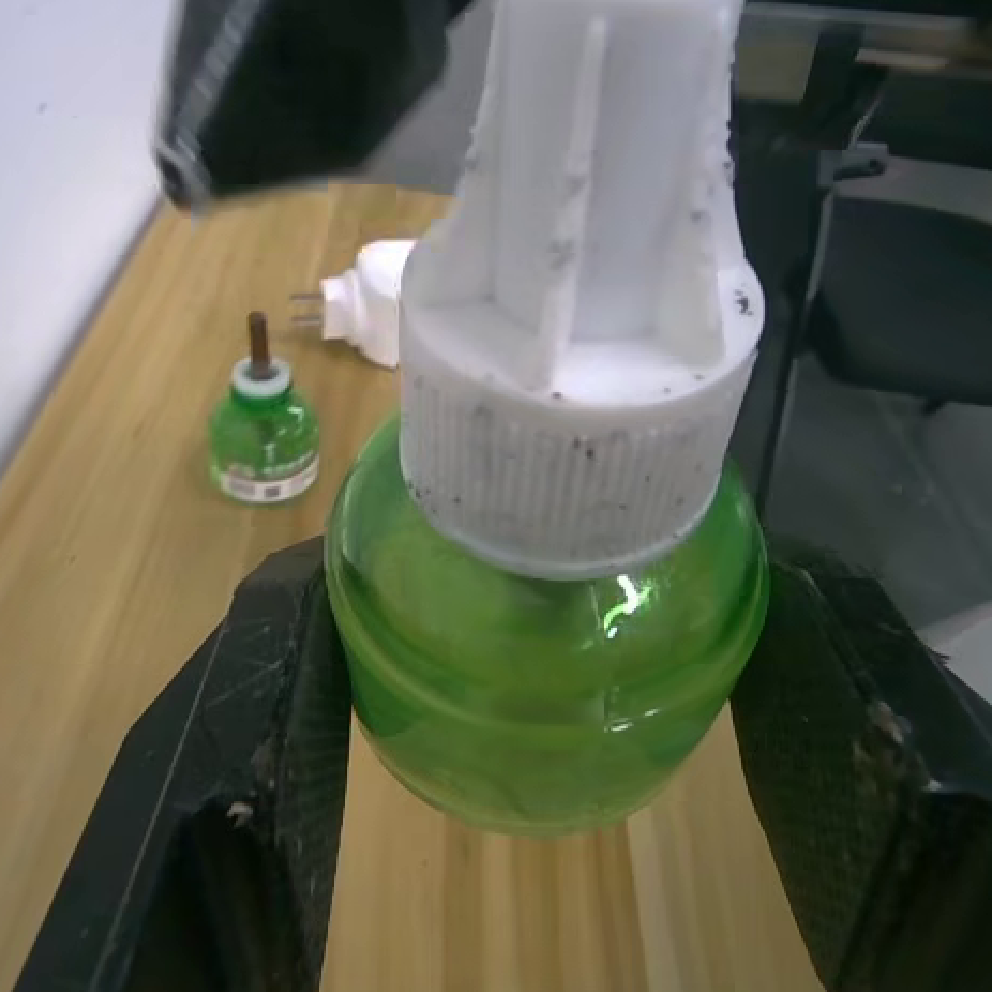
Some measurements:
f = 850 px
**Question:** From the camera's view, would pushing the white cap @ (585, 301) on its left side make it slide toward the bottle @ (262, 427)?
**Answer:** no

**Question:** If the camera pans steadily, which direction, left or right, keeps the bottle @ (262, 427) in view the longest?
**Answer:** left

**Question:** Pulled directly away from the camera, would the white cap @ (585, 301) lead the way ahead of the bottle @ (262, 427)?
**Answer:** no

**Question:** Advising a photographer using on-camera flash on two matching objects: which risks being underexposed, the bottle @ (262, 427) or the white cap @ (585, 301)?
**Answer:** the bottle

